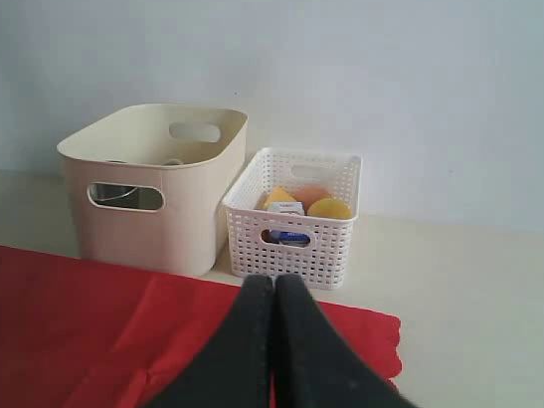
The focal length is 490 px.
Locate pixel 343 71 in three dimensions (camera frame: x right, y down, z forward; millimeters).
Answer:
(94, -174, 635)

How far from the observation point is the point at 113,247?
0.53m

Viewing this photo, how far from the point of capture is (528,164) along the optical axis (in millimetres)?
637

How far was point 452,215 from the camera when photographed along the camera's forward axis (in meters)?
0.69

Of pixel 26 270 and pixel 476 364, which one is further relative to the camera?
pixel 26 270

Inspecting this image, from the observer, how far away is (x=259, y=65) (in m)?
0.66

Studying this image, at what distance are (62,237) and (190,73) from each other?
279mm

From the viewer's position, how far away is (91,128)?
587 mm

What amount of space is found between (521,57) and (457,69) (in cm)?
7.1

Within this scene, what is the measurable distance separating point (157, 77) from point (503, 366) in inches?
21.81

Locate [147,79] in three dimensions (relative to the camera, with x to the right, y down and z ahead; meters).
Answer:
(-0.181, -0.182, 0.705)

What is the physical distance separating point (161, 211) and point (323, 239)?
169 millimetres

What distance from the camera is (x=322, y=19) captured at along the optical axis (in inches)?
24.00

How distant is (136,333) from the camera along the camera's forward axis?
460 mm

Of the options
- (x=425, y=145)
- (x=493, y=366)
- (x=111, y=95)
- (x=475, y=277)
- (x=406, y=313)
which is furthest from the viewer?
(x=111, y=95)

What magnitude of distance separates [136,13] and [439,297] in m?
0.53

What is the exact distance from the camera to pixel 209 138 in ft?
2.37

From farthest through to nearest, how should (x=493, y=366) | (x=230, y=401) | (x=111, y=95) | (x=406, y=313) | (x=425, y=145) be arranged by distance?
(x=111, y=95) → (x=425, y=145) → (x=406, y=313) → (x=493, y=366) → (x=230, y=401)

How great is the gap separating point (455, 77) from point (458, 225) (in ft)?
0.69

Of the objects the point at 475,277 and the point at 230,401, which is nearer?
the point at 230,401

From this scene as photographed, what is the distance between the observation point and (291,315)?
9.6 cm

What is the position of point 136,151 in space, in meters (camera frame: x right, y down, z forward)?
(-0.194, -0.075, 0.700)

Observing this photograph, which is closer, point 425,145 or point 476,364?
point 476,364
